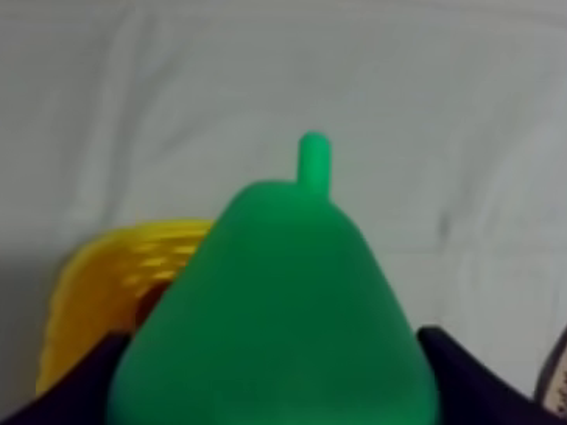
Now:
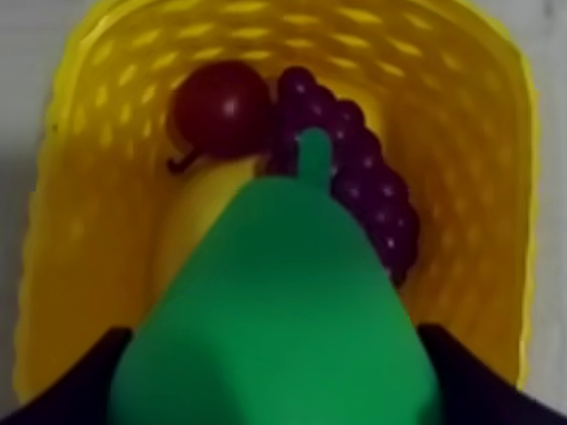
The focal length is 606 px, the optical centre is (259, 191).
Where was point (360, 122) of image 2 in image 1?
hidden
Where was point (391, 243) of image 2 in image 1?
hidden
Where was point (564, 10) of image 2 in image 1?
[457, 228]
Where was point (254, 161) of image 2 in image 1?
hidden
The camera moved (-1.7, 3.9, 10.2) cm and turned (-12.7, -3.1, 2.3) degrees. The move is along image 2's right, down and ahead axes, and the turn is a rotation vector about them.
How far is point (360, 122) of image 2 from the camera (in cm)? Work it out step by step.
Match in image 1: hidden, so can't triangulate
Depth ≈ 29.2 cm
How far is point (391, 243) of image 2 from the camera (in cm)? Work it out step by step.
Match in image 1: hidden, so can't triangulate
Depth ≈ 28.0 cm
